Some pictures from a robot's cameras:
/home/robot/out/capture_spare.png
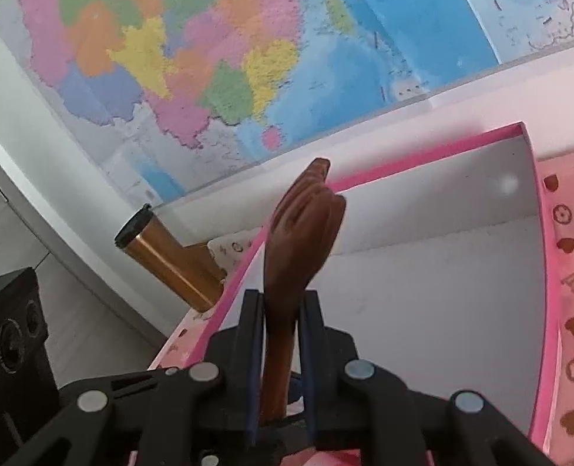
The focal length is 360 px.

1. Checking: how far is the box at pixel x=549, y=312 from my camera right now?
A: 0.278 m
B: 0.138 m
B: 0.138 m
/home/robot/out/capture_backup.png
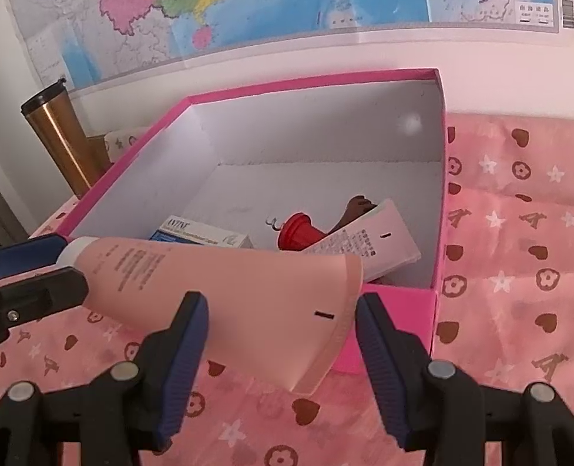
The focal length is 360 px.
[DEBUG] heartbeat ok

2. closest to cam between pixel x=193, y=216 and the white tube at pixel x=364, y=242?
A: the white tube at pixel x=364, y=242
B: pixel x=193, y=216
A: the white tube at pixel x=364, y=242
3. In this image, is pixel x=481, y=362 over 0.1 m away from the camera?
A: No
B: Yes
B: Yes
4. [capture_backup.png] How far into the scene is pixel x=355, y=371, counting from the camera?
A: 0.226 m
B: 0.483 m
A: 0.226 m
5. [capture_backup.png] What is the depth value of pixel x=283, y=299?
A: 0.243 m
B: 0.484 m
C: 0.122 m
C: 0.122 m
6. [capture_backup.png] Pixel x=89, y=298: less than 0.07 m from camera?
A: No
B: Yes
A: No
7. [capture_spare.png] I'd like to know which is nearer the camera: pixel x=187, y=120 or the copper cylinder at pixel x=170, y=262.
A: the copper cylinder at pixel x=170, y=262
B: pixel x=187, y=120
B: pixel x=187, y=120
